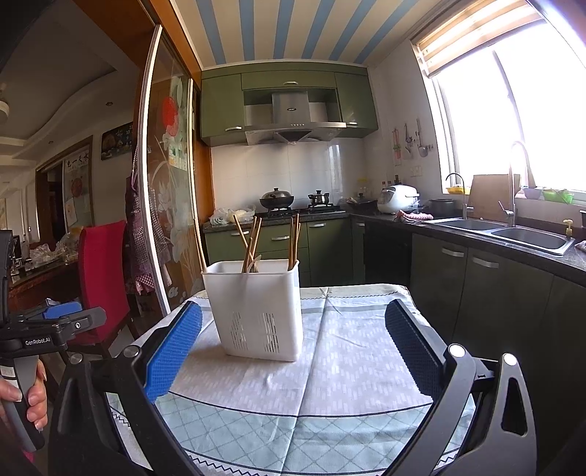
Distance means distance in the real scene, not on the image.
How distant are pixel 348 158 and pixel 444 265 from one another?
6.221ft

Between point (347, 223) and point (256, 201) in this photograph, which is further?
point (256, 201)

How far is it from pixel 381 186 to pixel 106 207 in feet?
10.814

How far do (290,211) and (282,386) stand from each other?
1890 mm

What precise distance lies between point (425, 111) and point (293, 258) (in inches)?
71.43

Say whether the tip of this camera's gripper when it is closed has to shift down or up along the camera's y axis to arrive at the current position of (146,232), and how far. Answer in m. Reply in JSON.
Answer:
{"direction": "up", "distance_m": 0.079}

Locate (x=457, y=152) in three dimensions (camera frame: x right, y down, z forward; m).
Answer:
(1.245, -0.666, 1.243)

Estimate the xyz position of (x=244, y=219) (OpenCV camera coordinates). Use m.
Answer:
(-0.429, -0.203, 2.055)

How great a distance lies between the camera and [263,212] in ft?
7.581

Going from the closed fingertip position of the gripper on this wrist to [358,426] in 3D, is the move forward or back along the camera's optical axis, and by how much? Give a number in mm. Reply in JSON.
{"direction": "forward", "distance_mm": 58}

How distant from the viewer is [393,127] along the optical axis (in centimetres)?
181.3

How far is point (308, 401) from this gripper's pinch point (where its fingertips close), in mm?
206

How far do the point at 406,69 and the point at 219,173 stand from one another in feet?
7.064

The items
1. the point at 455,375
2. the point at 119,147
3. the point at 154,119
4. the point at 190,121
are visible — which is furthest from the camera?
the point at 119,147

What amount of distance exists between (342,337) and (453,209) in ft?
4.422

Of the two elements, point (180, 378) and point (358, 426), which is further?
point (180, 378)

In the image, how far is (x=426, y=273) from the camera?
959 mm

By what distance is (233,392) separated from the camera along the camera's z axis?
0.864 feet

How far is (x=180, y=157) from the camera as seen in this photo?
139.3cm

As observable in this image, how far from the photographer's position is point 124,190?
84.68 inches

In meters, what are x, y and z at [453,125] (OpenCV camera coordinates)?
(1.229, -0.875, 1.201)

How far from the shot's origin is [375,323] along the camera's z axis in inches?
15.95

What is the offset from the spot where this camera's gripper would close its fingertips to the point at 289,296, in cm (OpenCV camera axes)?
(-0.3, 3.8, 17.0)

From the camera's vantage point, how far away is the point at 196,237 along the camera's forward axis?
1681 mm

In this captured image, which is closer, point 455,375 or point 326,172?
point 455,375

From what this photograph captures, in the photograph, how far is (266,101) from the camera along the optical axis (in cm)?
208.2

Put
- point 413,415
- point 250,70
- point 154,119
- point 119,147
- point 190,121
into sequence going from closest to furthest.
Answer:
point 413,415 < point 154,119 < point 190,121 < point 250,70 < point 119,147
